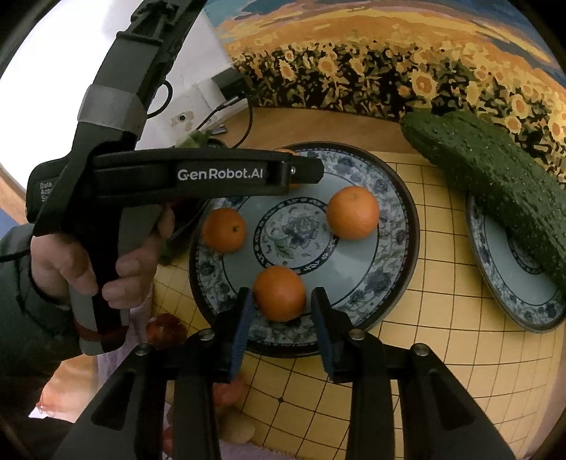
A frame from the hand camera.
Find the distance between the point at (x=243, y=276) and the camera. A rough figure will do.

16 cm

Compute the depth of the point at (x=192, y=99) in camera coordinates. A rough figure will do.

29 cm

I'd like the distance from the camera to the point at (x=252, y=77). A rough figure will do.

27 cm

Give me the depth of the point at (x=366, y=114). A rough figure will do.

22 cm

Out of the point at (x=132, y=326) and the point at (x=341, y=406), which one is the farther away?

the point at (x=132, y=326)

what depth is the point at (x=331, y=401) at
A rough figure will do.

10 cm

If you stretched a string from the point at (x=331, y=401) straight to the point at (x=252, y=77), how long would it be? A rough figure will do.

39 cm

